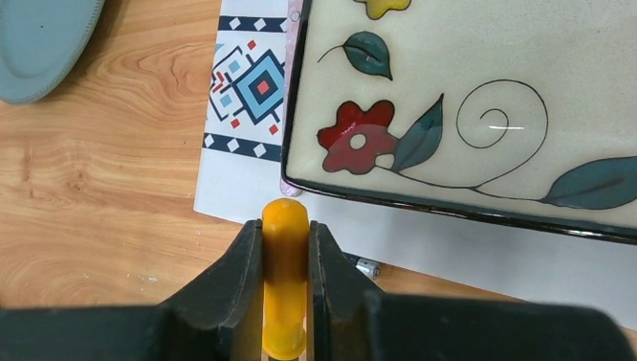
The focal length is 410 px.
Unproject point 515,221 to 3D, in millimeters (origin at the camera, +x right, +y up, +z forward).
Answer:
(77, -16, 167)

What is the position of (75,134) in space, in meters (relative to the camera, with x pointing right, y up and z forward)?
(-0.216, 0.041, 0.346)

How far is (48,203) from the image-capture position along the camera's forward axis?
35.3cm

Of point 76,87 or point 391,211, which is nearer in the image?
point 391,211

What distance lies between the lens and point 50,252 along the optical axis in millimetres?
344

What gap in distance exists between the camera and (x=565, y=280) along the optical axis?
0.17 metres

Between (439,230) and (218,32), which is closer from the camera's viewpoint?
(439,230)

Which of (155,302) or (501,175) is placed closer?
(501,175)

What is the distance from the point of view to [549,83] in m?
0.18

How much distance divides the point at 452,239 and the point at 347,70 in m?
0.10

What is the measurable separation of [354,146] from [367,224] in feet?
0.13

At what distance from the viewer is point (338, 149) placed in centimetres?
21.1

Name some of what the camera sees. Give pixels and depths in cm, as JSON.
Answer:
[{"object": "screwdriver", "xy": [284, 222], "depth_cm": 12.8}, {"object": "square ceramic plate", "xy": [494, 74], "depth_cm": 18.8}, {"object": "white paper placemat", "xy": [251, 102], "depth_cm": 25.4}]

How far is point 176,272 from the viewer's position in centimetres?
27.4

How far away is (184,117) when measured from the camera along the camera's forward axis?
0.944ft

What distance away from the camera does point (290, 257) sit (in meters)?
0.13

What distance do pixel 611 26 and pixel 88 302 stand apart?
368 mm

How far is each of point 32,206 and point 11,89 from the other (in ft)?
0.38
